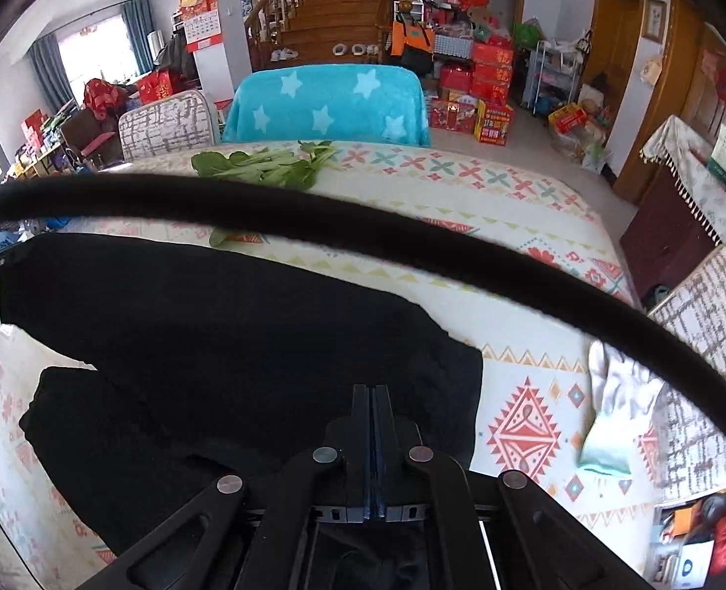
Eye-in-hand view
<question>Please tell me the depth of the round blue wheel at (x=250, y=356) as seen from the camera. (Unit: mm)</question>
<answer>no round blue wheel visible</answer>
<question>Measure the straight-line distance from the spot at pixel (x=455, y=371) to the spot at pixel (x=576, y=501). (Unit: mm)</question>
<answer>174 mm</answer>
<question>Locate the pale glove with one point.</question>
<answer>(x=615, y=409)</answer>
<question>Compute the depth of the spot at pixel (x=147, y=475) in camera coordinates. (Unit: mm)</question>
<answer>167 mm</answer>
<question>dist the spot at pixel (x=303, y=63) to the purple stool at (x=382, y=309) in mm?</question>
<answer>no purple stool in view</answer>
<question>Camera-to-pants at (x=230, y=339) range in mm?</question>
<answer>246 mm</answer>
